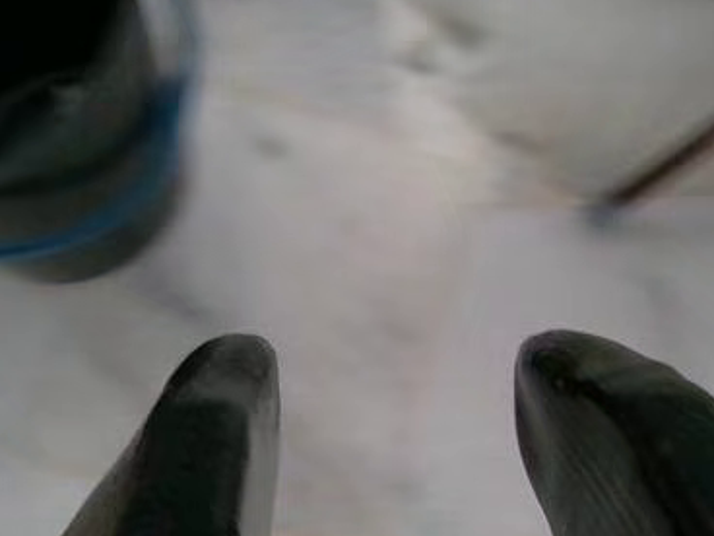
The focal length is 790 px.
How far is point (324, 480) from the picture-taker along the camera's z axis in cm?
64.4

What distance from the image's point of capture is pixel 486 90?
0.800 metres

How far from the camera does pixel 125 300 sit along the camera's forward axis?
0.734m

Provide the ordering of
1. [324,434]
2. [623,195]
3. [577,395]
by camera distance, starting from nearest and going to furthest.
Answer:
[577,395] < [324,434] < [623,195]

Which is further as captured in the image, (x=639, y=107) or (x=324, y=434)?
(x=639, y=107)

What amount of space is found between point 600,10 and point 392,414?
1.548 feet

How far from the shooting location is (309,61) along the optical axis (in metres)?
0.797

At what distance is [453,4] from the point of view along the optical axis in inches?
32.37

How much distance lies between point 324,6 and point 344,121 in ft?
0.417

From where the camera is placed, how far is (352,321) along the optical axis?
0.708 metres

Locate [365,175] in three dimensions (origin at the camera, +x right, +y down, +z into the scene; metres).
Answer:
(0.006, -0.089, 0.768)

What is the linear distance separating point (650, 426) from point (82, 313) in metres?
0.723

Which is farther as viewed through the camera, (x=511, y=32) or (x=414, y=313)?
(x=511, y=32)

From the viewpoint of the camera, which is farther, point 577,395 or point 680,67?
point 680,67

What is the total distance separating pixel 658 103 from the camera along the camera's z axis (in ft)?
2.666

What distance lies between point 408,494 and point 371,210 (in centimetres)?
26.8

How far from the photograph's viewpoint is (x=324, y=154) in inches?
30.44

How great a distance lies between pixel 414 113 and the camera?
0.788 m

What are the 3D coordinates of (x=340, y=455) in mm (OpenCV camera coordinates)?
(-15, 157, 653)

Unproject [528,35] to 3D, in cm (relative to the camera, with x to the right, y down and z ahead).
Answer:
(17.1, -23.4, 81.9)

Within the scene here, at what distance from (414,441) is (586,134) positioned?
14.08 inches

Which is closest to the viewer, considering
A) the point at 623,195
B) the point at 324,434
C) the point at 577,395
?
the point at 577,395

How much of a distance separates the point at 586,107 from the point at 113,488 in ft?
2.635
